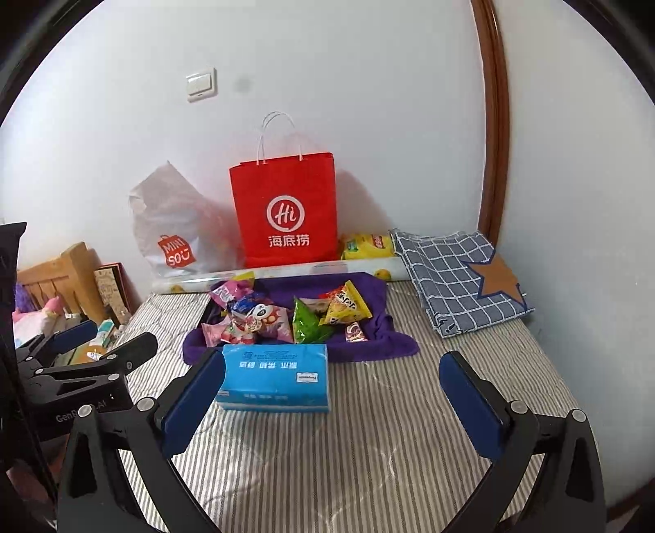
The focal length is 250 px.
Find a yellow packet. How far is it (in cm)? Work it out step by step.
Position in the image: (348, 308)
Edges: (321, 324), (361, 297)
Apparent size = sqrt((361 - 321)**2 + (324 - 297)**2) = 48 px
Physical size ~ 8.2 cm
Distance from the camera = focal length * physical size / apparent size = 250 * 8.2 / 48 = 42.7 cm
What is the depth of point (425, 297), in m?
0.451
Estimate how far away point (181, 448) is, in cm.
6.0
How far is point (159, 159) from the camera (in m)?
0.535
